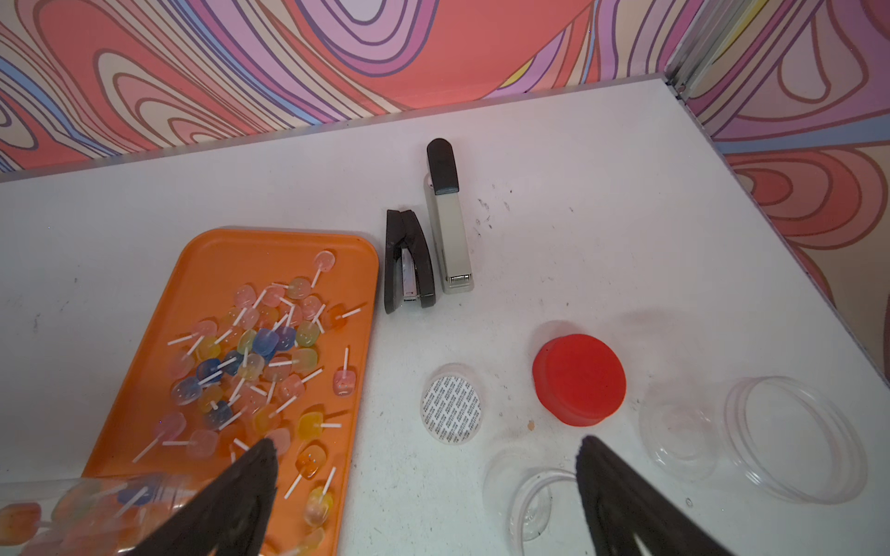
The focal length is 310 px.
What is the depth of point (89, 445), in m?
0.279
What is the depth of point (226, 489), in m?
0.073
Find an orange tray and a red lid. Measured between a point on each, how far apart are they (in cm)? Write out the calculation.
Orange tray: pixel (217, 259), depth: about 34.8 cm
Red lid: pixel (580, 381), depth: about 25.7 cm
Gap in the image plane: about 37.5 cm
Depth gap = 34.8 - 25.7 = 9.1 cm
Straight-line distance = sqrt(gap in the image plane^2 + depth gap^2) = sqrt(37.5^2 + 9.1^2) = 38.6 cm
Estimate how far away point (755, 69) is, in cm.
39.3
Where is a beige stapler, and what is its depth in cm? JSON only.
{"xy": [448, 226], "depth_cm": 30.8}
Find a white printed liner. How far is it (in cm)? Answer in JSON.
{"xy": [450, 402], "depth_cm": 28.1}
